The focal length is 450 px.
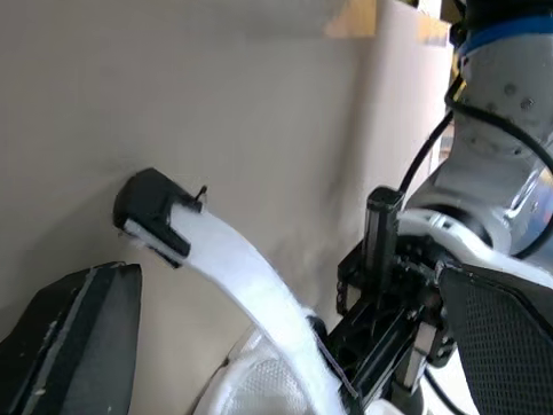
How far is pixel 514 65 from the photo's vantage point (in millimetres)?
233

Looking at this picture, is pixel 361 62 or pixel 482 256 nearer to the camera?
pixel 482 256

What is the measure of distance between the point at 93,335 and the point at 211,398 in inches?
4.14

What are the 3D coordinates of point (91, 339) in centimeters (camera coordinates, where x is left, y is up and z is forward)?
(2.8, -2.0, 6.5)

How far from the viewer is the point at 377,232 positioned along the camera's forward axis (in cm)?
18.6

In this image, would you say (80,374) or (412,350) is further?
(412,350)

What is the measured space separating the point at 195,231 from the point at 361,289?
118 millimetres

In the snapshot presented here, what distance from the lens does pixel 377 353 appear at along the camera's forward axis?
7.26 inches

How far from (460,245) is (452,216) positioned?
0.03m

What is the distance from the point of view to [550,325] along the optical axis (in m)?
0.07

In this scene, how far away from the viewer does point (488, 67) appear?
241 millimetres

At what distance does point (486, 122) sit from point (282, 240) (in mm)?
123

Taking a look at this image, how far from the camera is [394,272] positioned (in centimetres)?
20.2

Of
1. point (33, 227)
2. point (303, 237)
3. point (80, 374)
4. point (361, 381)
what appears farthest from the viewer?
point (303, 237)

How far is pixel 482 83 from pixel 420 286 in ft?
0.39

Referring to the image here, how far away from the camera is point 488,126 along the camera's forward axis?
24.0cm

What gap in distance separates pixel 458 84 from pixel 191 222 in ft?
0.71

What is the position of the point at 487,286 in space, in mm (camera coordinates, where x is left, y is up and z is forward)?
(-40, -15, 86)

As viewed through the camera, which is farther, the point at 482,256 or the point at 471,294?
the point at 482,256

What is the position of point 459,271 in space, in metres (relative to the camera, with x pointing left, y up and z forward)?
(-0.040, -0.014, 0.099)

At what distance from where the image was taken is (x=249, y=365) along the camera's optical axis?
0.17 m

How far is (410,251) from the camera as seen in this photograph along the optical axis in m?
0.21

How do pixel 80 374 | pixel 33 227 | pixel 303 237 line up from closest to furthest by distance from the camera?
pixel 80 374
pixel 33 227
pixel 303 237
